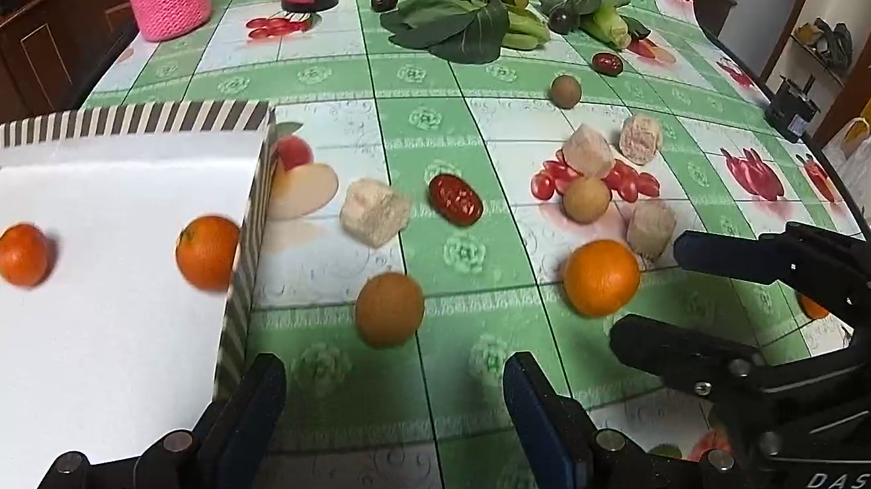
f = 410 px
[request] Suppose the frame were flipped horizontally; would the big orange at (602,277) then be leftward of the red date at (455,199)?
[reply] yes
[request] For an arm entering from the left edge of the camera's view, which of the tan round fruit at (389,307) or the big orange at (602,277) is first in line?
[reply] the tan round fruit
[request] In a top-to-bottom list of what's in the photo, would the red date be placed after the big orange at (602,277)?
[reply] no
